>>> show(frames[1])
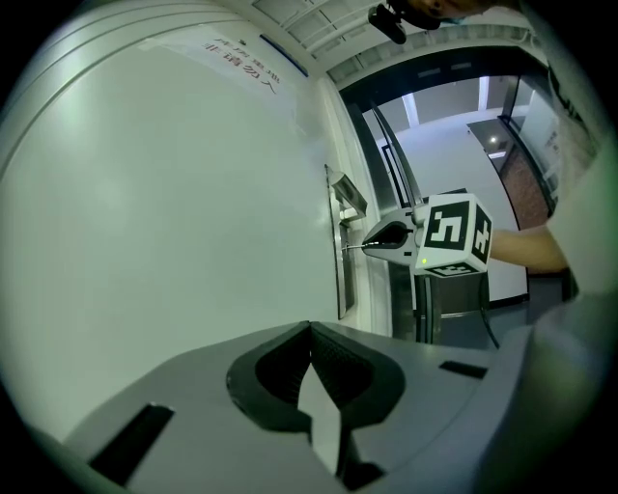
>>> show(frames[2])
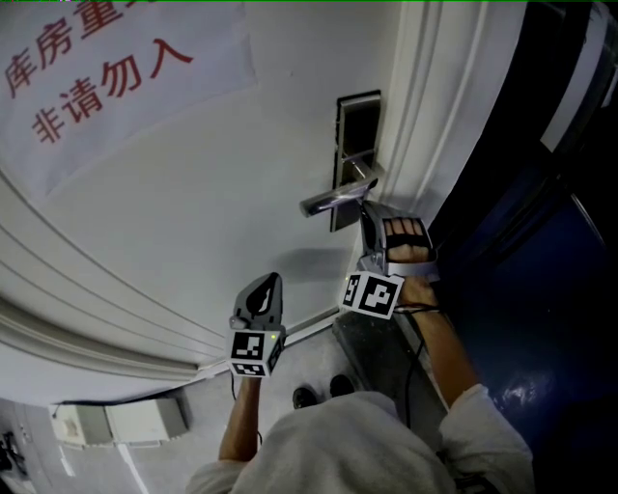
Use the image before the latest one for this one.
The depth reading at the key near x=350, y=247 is 0.302 m.
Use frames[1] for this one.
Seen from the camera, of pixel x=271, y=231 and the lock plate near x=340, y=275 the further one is the lock plate near x=340, y=275.
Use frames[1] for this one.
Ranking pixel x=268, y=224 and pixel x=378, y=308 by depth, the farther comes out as pixel x=378, y=308.
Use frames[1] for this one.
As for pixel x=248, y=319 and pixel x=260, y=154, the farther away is pixel x=260, y=154.
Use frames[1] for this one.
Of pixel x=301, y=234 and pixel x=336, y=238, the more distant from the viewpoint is pixel x=336, y=238.
